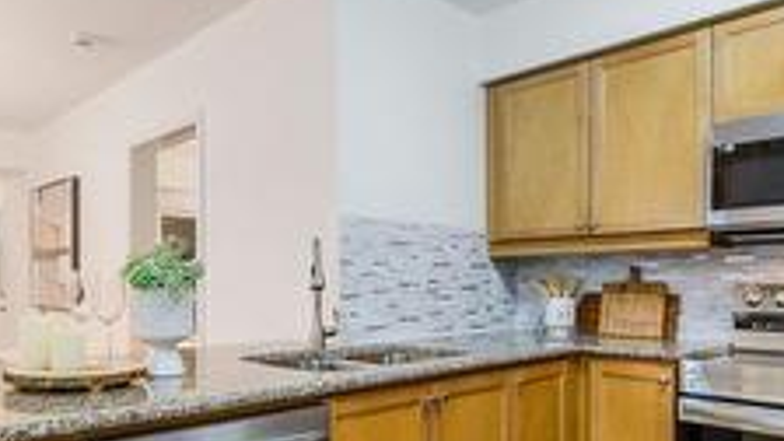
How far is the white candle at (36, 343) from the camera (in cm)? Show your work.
Endpoints: (34, 310), (32, 369)
True size ~ 14.0 cm
Apparent size = sqrt((34 - 32)**2 + (369 - 310)**2) = 59 px
Focal length ~ 660 px
Distance from the camera = focal length * true size / apparent size = 660 * 14.0 / 59 = 156.6 cm
